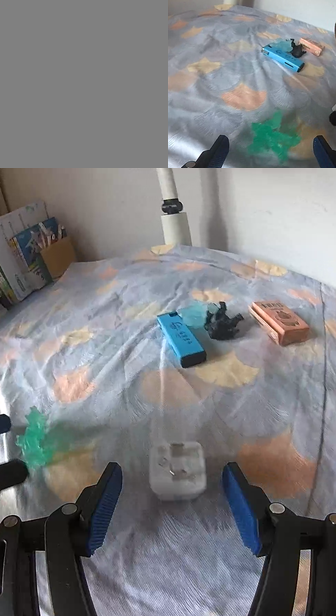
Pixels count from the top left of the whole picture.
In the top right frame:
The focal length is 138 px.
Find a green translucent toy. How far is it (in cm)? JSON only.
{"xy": [271, 139], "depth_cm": 14.2}
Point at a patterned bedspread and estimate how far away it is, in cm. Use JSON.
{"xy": [181, 76], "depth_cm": 17.1}
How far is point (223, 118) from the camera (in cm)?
14.7
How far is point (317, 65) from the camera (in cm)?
26.3
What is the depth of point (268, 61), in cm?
23.3
